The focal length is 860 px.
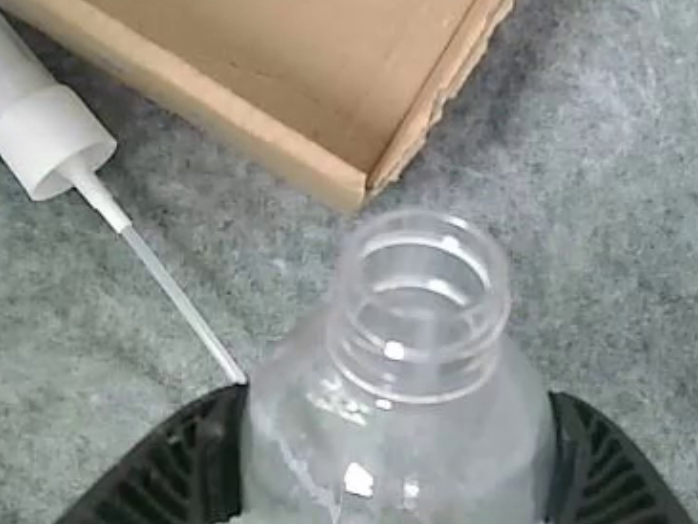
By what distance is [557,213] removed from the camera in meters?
0.219

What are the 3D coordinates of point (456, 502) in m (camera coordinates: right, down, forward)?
(0.015, 0.034, 0.119)

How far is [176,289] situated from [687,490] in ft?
0.454

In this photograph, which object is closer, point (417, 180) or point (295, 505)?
point (295, 505)

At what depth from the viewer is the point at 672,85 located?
22.2 cm

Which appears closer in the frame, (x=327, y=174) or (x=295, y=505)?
(x=295, y=505)

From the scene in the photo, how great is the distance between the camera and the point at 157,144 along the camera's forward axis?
0.706 ft

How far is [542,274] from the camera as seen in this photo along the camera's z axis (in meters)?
0.218

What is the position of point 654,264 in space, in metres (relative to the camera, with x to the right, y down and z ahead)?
(0.079, 0.001, 0.220)

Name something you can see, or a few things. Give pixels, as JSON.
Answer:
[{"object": "clear plastic bottle", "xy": [396, 492]}]

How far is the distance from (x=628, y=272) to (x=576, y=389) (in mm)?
33

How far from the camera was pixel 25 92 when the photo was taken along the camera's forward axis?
0.199 meters

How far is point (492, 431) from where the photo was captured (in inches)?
4.74

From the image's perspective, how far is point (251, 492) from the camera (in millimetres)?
126

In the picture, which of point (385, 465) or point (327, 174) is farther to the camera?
point (327, 174)

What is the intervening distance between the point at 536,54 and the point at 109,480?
0.160m

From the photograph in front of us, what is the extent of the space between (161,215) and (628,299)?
120 millimetres

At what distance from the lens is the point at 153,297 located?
0.214m
